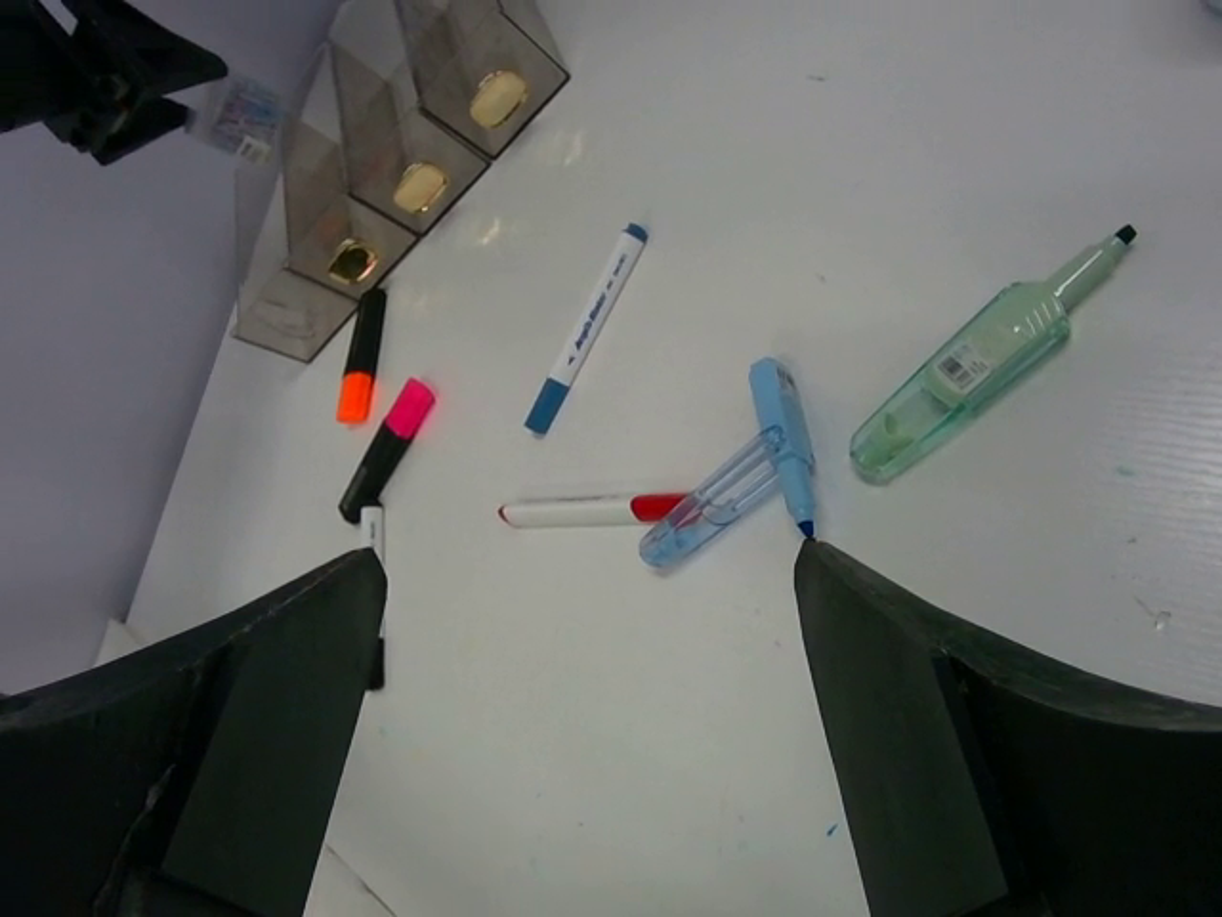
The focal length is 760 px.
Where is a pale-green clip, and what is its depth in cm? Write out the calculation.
Pixel: (976, 373)
Opposite edges: (970, 320), (1019, 381)
Apparent size = √((1019 − 970)² + (381 − 320)²) = 78 px
Physical size ≈ 2.7 cm
Depth = focal length × physical size / apparent size = 760 × 2.7 / 78 = 26.3 cm
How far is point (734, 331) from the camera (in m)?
0.343
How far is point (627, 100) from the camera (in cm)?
44.0
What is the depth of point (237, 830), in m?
0.092
